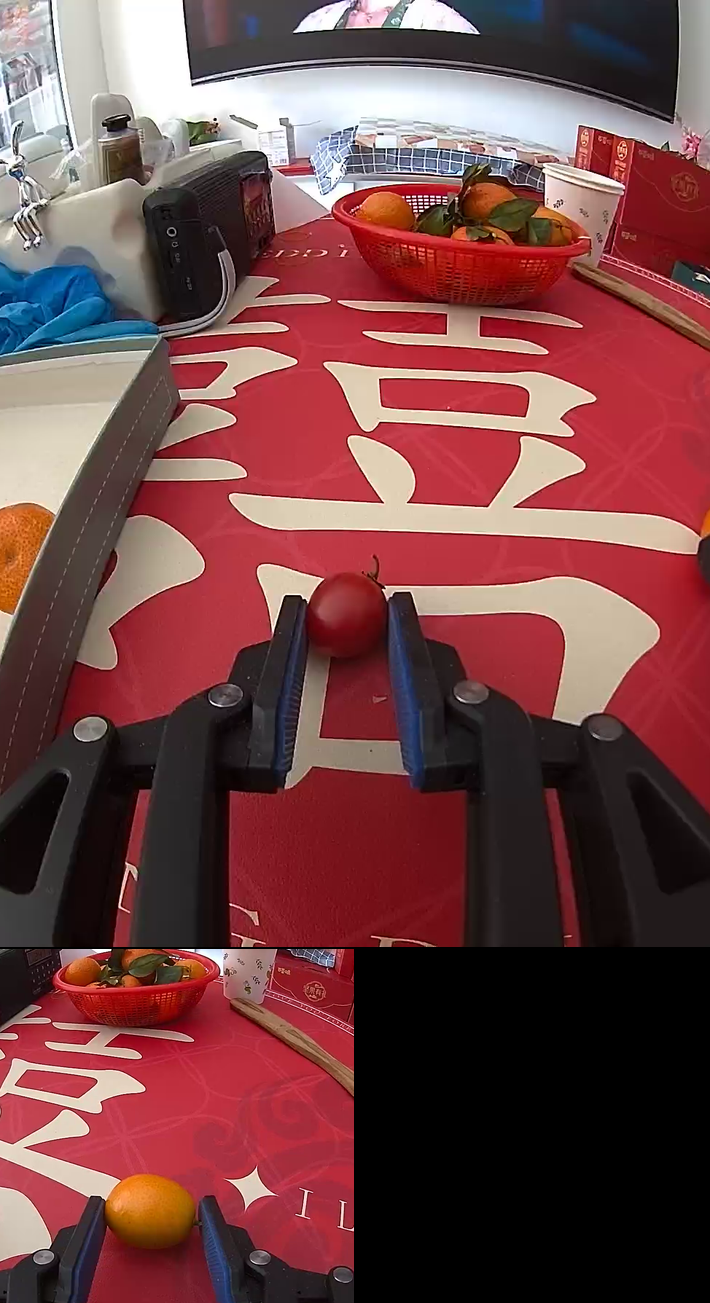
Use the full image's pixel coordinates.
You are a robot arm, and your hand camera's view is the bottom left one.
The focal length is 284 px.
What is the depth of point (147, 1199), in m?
0.106
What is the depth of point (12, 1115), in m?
0.184
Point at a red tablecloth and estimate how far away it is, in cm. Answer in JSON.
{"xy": [242, 1115], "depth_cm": 17.6}
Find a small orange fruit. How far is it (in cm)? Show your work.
Location: (150, 1210)
Opposite edges: (105, 1209), (195, 1213)
Size in the image = sqrt((195 - 105)^2 + (1213 - 1209)^2) = 90 px
True size ≈ 3.6 cm
Depth = focal length * true size / size in the image = 284 * 3.6 / 90 = 11.4 cm
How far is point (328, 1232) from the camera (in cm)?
12.0
